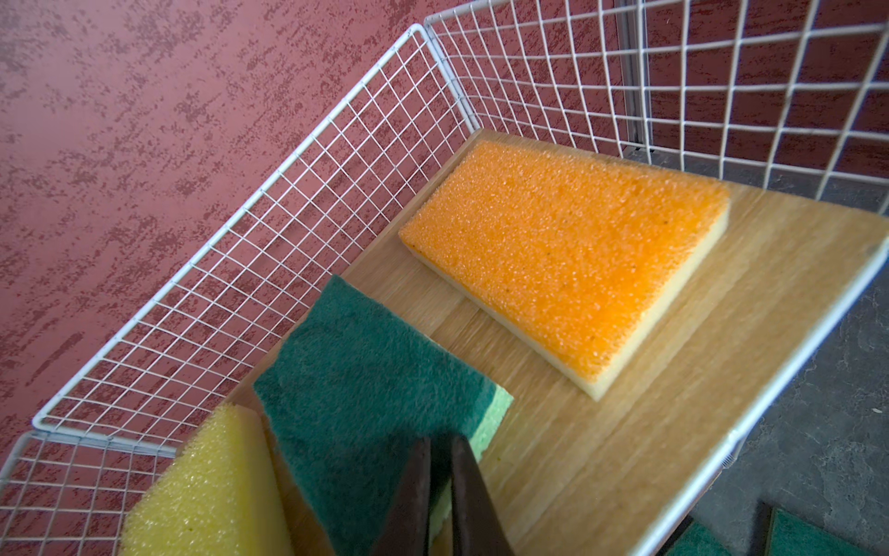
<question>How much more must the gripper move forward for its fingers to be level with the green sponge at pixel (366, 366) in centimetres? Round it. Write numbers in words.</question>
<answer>four centimetres</answer>
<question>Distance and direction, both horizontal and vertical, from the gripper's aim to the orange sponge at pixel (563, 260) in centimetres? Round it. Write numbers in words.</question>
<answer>four centimetres to the right / four centimetres up</answer>
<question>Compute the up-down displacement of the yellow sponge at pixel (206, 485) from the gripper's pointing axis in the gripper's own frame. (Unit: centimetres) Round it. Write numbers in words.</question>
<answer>five centimetres down</answer>
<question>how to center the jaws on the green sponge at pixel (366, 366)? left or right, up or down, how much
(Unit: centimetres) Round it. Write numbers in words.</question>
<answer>three centimetres to the left / zero centimetres up</answer>
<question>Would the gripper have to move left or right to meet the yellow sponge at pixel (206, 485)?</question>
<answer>left</answer>
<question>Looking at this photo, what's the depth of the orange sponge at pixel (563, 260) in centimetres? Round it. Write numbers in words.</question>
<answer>eleven centimetres</answer>
